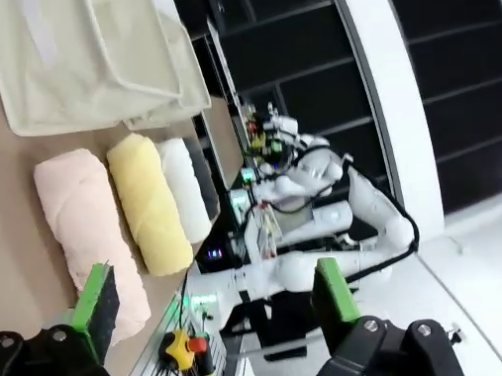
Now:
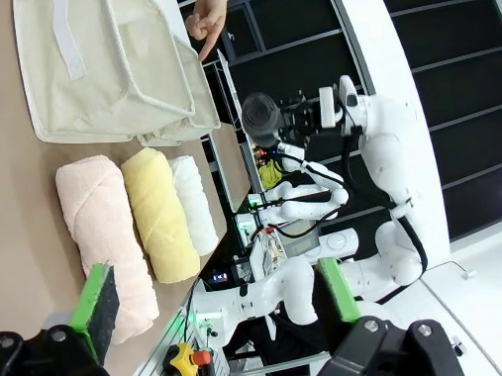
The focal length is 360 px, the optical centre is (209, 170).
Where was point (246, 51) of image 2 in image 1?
[236, 23]
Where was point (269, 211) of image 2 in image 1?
[263, 186]
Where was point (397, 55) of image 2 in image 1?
[390, 28]
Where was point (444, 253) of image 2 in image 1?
[438, 229]
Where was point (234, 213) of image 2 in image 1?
[227, 189]
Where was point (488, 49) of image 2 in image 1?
[483, 23]
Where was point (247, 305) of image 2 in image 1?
[242, 288]
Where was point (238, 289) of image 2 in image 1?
[233, 271]
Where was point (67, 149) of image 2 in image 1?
[46, 141]
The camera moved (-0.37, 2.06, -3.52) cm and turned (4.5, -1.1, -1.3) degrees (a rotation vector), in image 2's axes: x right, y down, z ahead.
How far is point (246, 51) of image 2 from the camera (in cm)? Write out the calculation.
In image 1: (236, 23)
Lens distortion: too large to triangulate
Depth by eye ≈ 412.2 cm
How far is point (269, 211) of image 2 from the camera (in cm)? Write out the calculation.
In image 1: (263, 186)
Lens distortion: small
Corrected for the turn = (263, 186) rotated by (-4.5, 1.1, 1.3) degrees = (270, 216)
Shift in y = 216 - 211 = 5 px, too small to triangulate
Depth by eye ≈ 218.3 cm
